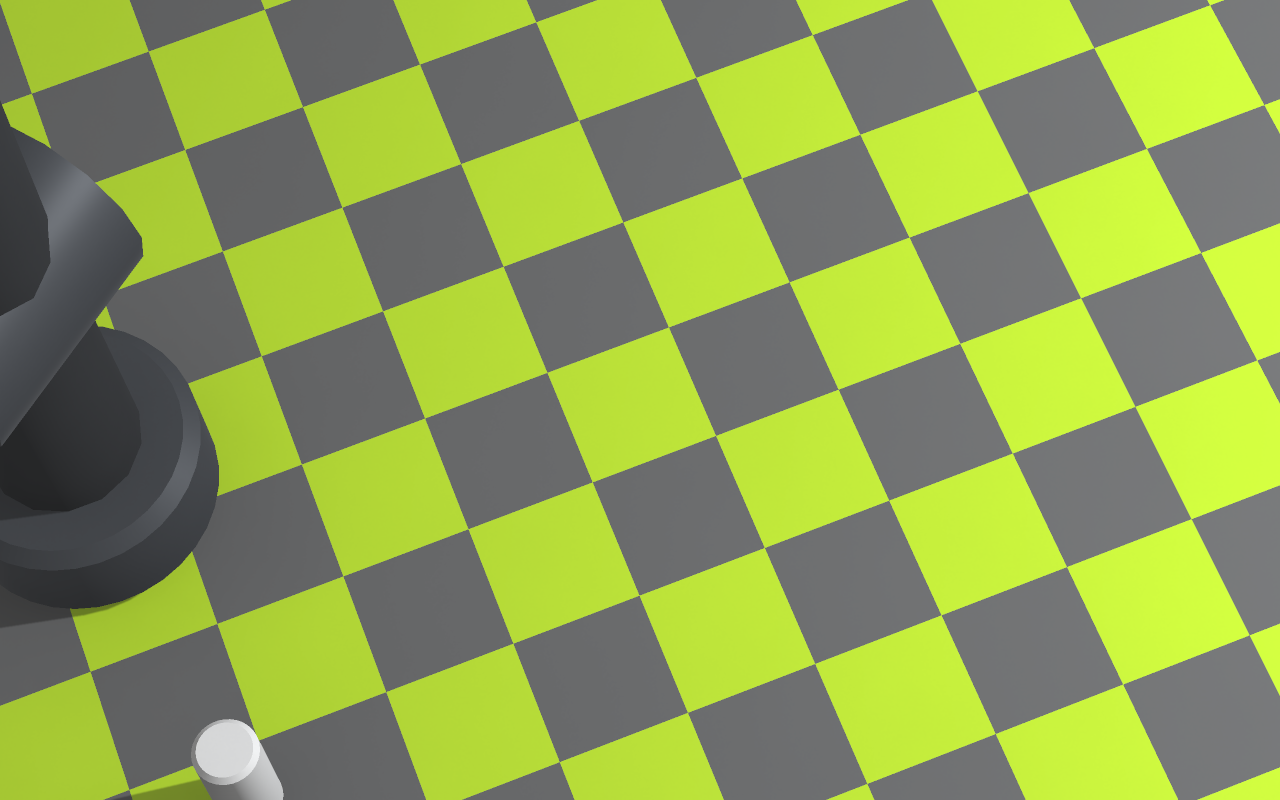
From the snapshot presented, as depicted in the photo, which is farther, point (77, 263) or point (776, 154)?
point (776, 154)

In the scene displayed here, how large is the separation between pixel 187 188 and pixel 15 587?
0.135 meters

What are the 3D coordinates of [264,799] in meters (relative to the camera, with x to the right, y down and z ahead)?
(-0.099, 0.105, 0.905)

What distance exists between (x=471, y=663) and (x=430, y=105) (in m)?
0.177

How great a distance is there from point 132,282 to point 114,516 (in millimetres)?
97

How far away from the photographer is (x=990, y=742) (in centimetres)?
91.4

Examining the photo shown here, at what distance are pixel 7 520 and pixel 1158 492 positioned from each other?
312 mm

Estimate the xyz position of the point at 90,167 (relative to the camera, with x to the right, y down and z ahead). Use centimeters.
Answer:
(-16.1, -6.8, 101.3)

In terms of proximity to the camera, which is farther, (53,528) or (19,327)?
(53,528)

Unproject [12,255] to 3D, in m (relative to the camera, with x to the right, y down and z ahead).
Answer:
(-0.147, -0.034, 0.810)

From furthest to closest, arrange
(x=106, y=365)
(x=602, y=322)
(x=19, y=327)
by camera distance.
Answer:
(x=602, y=322)
(x=106, y=365)
(x=19, y=327)

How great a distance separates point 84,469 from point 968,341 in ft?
0.813

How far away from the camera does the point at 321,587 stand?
94.9 centimetres

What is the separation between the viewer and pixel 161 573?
3.102ft

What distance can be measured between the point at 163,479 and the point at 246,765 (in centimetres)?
8.8

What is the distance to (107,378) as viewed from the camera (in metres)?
0.895

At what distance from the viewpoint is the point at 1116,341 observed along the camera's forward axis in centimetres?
96.3

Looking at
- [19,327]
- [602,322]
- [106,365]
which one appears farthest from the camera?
[602,322]

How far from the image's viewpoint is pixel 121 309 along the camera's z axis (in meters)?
0.991

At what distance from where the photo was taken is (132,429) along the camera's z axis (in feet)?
3.029

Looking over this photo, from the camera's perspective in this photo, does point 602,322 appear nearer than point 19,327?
No

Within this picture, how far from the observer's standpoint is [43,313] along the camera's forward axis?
0.834m

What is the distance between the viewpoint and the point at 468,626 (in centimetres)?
94.0
